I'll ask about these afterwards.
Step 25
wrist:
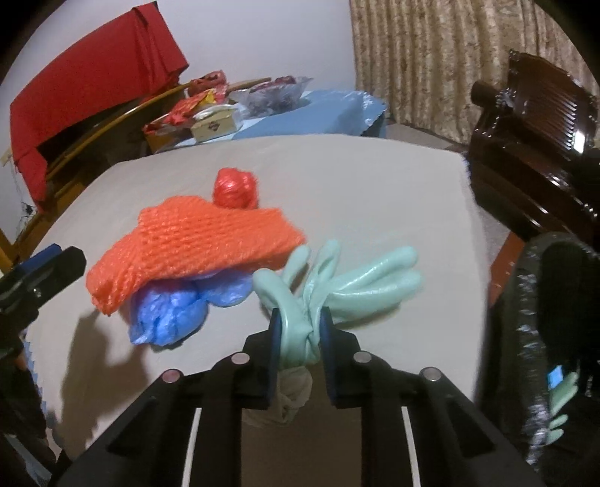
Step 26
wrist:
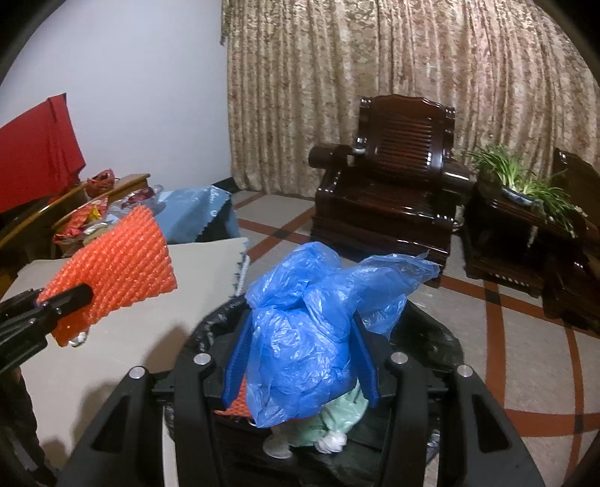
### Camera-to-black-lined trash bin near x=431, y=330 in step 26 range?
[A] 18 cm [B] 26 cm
B

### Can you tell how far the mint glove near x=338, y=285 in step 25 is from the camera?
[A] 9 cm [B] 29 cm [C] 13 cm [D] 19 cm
C

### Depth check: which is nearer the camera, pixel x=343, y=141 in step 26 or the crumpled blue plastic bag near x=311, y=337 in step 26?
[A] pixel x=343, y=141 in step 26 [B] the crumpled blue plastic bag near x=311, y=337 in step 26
B

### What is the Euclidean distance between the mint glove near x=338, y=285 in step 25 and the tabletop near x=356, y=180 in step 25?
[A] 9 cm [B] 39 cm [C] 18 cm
C

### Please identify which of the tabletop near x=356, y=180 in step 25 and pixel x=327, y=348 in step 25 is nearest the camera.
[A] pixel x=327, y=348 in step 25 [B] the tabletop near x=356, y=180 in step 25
A

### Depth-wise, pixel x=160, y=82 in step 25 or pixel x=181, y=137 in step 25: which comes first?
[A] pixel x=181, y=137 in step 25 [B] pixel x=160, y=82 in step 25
A

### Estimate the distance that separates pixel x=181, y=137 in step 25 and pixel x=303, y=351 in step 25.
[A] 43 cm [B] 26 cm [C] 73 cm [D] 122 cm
C

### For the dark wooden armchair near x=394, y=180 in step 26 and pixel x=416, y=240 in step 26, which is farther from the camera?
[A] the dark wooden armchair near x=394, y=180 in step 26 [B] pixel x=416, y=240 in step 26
A

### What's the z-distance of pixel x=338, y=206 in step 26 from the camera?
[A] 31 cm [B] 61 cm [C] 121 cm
C

